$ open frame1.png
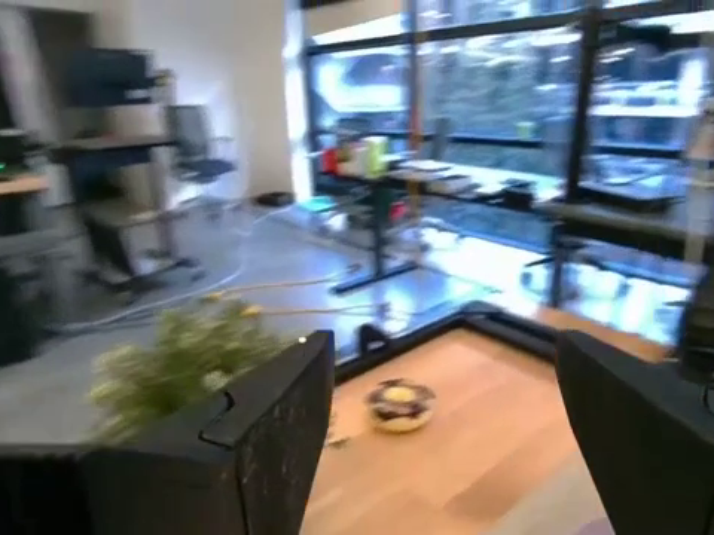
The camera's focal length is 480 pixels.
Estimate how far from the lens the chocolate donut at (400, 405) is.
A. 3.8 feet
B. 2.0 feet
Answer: B. 2.0 feet
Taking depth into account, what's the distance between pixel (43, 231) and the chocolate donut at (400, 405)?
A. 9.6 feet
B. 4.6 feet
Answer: A. 9.6 feet
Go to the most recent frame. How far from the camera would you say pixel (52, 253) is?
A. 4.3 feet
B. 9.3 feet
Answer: B. 9.3 feet
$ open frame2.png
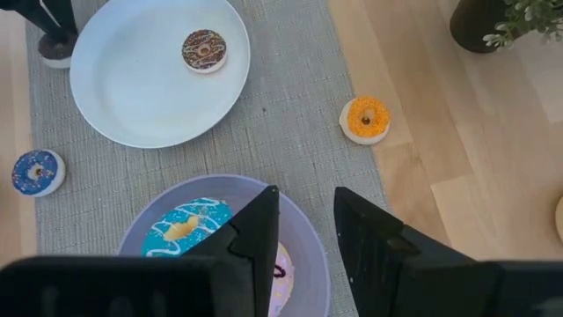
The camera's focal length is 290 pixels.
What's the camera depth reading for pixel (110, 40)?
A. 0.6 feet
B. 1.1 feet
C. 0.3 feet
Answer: B. 1.1 feet
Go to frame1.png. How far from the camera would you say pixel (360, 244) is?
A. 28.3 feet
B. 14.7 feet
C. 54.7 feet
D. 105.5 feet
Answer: B. 14.7 feet
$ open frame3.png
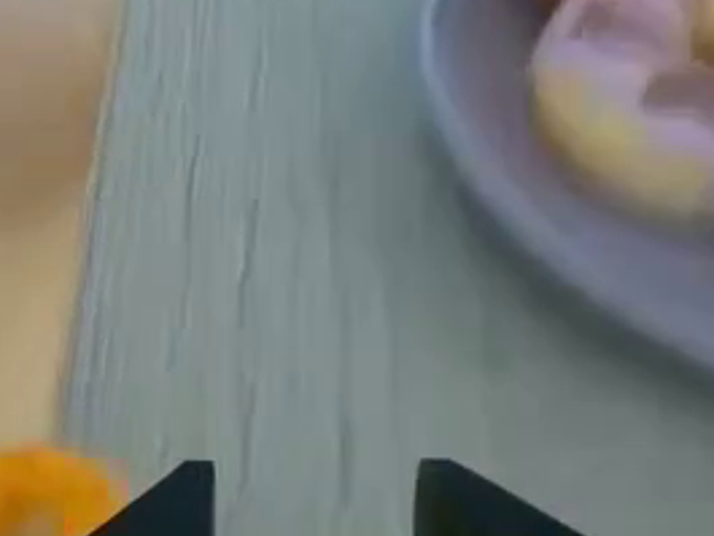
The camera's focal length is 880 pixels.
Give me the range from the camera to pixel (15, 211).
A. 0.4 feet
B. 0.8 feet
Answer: B. 0.8 feet
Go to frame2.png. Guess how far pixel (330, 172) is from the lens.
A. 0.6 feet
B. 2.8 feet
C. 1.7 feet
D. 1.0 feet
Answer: D. 1.0 feet
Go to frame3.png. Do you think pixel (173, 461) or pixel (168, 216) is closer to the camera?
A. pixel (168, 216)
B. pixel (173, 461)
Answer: B. pixel (173, 461)
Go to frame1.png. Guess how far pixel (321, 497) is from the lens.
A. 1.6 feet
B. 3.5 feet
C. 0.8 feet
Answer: A. 1.6 feet
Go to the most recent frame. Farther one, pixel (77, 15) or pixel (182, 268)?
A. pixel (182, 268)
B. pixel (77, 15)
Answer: B. pixel (77, 15)
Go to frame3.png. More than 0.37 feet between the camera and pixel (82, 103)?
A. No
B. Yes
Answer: B. Yes
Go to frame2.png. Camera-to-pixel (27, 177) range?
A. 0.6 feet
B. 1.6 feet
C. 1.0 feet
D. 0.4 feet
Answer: C. 1.0 feet
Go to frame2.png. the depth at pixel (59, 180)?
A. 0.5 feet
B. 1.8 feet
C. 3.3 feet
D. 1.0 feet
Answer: D. 1.0 feet
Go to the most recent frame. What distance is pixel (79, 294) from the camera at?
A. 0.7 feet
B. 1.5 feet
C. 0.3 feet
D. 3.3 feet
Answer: A. 0.7 feet
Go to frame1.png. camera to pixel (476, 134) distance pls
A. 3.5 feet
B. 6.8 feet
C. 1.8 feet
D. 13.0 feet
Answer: D. 13.0 feet
